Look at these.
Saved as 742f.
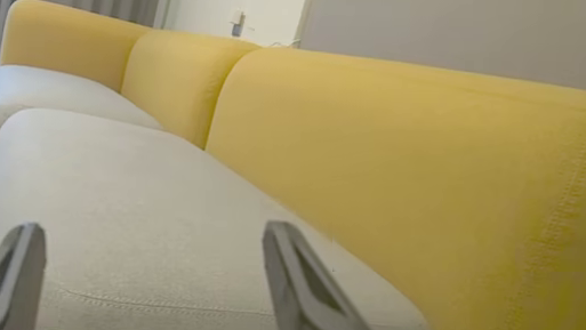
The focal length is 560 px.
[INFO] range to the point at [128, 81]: 2590 mm
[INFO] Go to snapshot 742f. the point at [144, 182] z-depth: 915 mm
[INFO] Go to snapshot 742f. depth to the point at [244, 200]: 1040 mm
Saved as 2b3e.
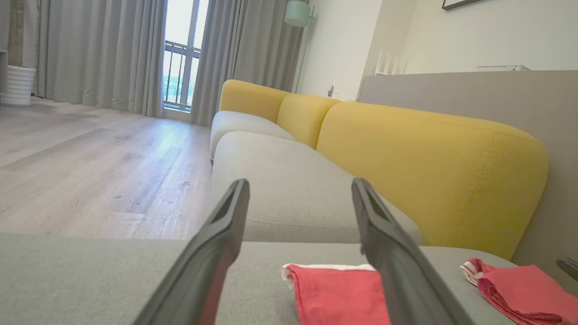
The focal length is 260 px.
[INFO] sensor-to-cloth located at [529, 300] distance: 352 mm
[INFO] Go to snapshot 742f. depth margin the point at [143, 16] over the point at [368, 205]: 2559 mm
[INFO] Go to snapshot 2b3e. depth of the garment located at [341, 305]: 241 mm
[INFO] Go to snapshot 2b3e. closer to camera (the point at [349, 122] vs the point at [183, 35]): The point at [349, 122]
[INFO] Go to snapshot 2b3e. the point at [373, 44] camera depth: 1857 mm
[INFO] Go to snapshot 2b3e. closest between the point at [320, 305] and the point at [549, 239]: The point at [320, 305]
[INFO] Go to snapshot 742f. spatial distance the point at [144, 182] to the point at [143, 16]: 2951 mm
